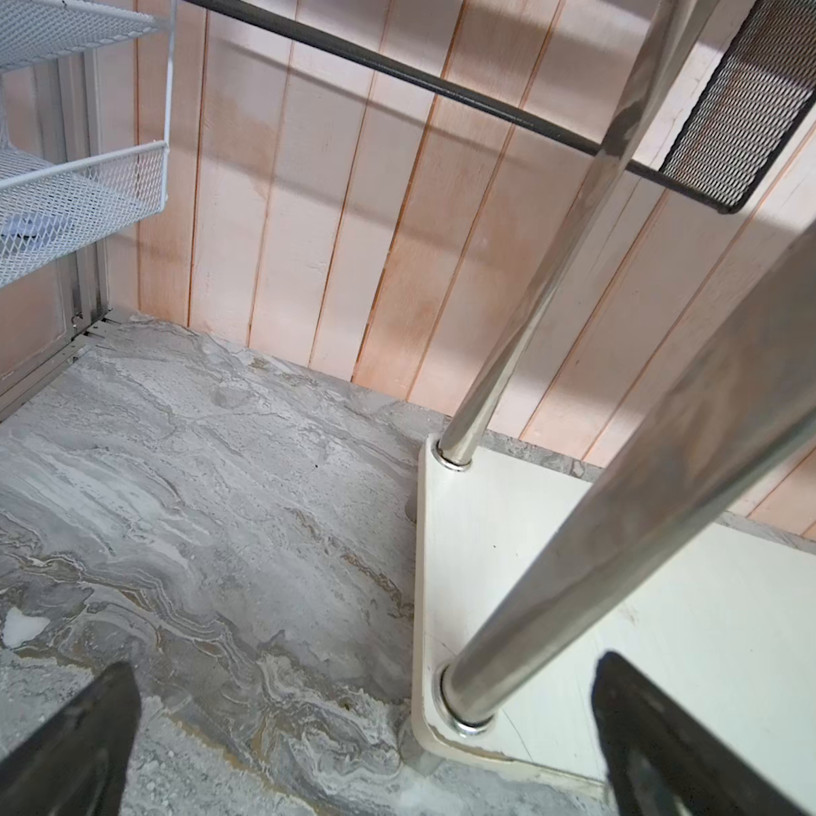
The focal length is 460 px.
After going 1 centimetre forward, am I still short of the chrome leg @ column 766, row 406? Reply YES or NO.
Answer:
YES
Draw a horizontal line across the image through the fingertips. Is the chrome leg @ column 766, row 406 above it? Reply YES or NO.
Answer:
YES
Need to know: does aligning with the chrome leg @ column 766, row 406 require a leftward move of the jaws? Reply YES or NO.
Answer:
NO
